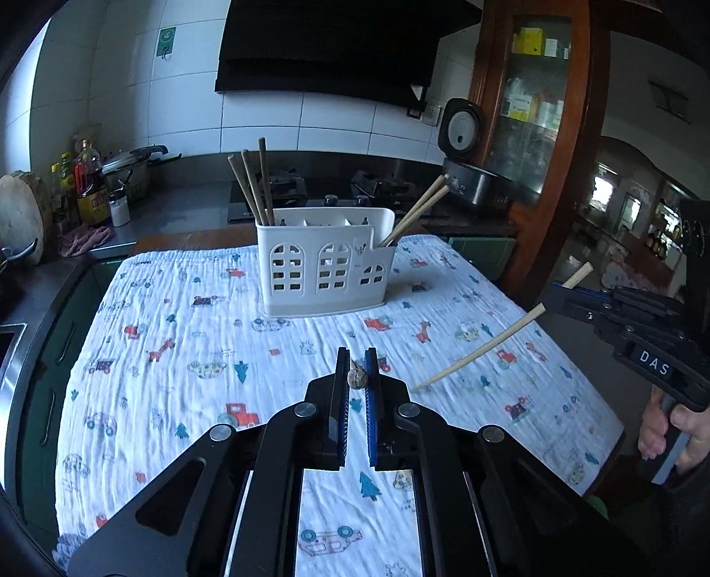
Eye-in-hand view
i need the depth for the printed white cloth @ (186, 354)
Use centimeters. It's roughly 29.5cm from the lens.
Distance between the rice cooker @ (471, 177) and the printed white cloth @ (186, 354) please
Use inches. Looks like 43.2in.
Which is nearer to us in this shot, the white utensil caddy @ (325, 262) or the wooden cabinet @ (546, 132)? The closer one is the white utensil caddy.
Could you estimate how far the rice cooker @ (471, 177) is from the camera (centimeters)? Around 97.8cm.
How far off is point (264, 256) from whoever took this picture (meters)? Around 0.325m.
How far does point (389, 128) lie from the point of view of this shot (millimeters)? About 1111mm from the camera.
